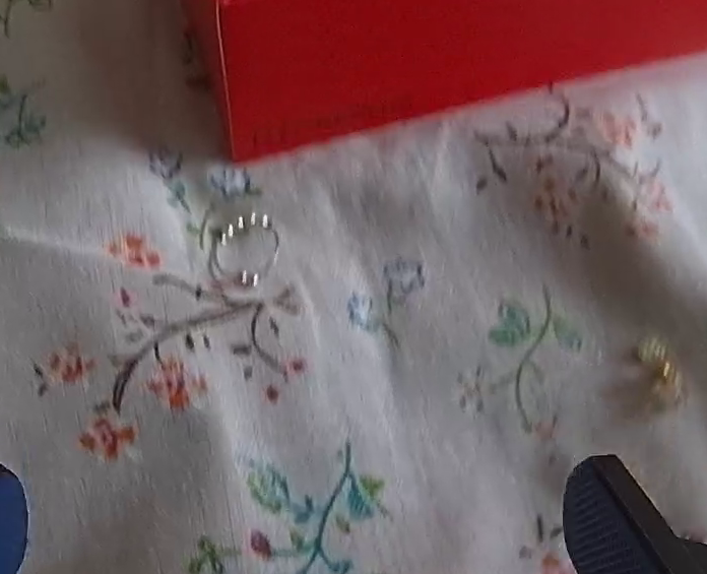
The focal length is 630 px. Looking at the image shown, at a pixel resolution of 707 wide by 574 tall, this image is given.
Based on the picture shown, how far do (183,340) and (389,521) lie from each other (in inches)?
2.34

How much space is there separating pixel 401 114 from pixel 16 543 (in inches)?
5.34

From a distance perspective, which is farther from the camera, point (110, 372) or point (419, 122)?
point (419, 122)

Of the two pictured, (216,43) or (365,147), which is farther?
(365,147)

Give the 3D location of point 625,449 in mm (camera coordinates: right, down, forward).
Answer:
(63, 38, 162)

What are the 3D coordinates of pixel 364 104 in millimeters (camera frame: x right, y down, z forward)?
(3, -44, 178)

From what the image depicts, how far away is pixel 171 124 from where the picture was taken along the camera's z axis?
0.603 feet

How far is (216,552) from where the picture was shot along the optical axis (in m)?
0.143

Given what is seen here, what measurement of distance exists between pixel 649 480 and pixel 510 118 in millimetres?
98

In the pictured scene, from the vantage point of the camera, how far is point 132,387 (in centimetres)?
15.5

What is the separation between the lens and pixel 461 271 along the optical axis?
0.179 meters

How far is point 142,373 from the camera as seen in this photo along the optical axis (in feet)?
0.512

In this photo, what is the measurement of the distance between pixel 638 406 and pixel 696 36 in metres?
0.114

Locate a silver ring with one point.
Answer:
(241, 242)

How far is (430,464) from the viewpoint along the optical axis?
160 millimetres

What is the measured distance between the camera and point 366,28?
0.153 metres

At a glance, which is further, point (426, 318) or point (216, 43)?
point (426, 318)

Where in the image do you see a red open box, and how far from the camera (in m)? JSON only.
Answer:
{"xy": [491, 24], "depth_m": 0.165}

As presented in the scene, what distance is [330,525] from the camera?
0.150 m
